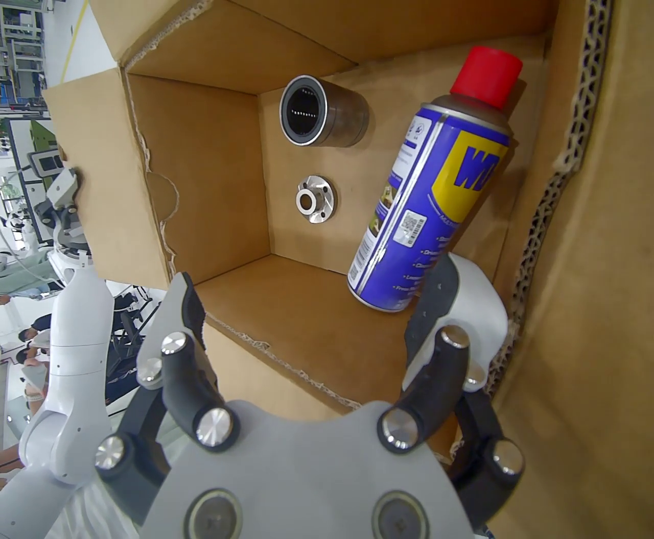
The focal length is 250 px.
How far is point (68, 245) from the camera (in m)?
0.32
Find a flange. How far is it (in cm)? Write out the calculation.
Pixel: (315, 199)
Endpoints: (316, 175), (316, 223)
Size in pixels = 223 - 175 = 48 px
Real size ~ 4.7 cm
Distance = focal length * real size / size in pixels = 250 * 4.7 / 48 = 24.5 cm
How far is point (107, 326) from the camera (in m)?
0.39
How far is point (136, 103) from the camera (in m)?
0.19
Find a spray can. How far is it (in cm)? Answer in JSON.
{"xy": [440, 189], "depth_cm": 13.4}
